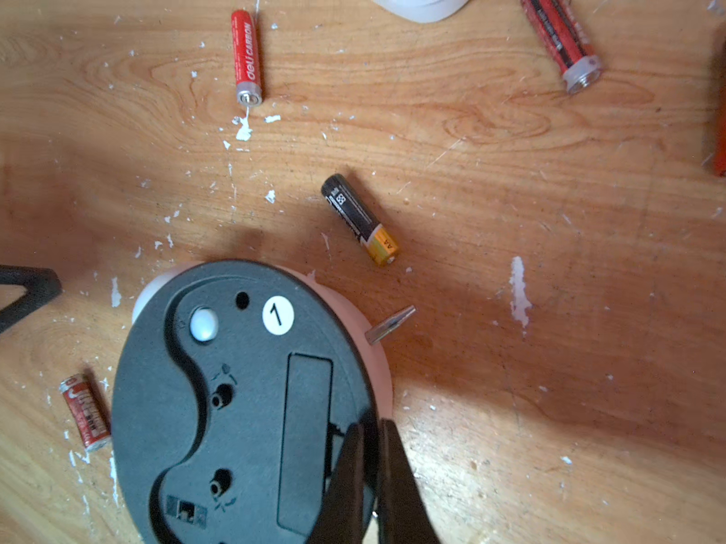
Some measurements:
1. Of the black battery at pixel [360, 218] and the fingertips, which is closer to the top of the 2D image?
The black battery at pixel [360, 218]
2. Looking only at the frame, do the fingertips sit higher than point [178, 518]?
Yes
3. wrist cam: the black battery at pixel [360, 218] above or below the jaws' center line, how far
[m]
Up: 0.042 m
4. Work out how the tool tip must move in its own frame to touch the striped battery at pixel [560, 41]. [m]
Right: 0.075 m, up: 0.108 m and forward: 0.087 m
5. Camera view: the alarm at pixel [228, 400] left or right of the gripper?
Left
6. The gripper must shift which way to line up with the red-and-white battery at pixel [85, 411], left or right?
Left
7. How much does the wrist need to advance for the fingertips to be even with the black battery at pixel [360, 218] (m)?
0.076 m
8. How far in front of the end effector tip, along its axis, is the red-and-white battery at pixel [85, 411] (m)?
0.076 m
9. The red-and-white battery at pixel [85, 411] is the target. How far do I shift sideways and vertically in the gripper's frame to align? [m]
Left: 0.191 m and down: 0.083 m
